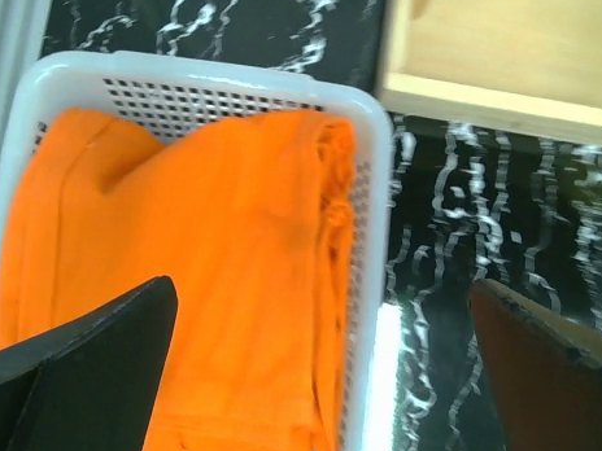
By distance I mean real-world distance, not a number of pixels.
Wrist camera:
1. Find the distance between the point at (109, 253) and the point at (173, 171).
approximately 7.0 centimetres
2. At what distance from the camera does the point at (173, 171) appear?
approximately 36.3 centimetres
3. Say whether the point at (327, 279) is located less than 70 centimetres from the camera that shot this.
yes
